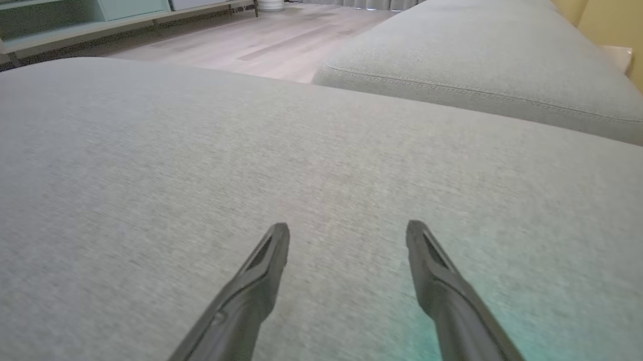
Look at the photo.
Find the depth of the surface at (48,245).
It's about 13.4 cm away.
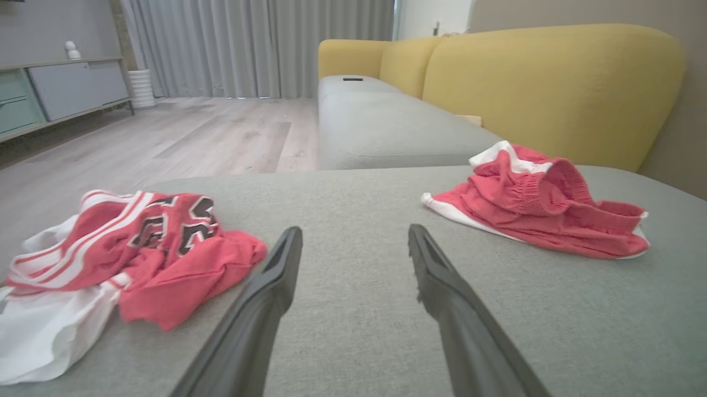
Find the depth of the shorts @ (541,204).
It's about 28.2 cm away.
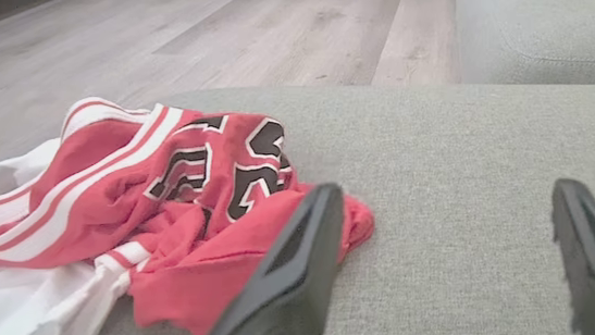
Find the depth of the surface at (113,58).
It's about 186.2 cm away.
